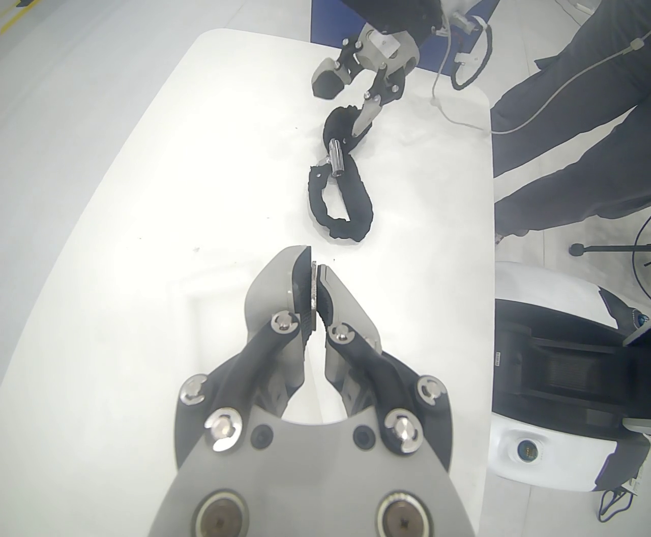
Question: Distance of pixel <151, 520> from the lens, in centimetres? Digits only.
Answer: 23.2

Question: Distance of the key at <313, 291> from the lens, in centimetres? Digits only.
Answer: 12.3

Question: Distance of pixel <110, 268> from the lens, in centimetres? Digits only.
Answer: 31.0

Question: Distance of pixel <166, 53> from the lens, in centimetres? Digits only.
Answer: 128.9

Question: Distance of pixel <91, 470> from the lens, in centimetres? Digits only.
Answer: 24.2

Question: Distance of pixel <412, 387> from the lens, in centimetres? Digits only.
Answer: 7.3

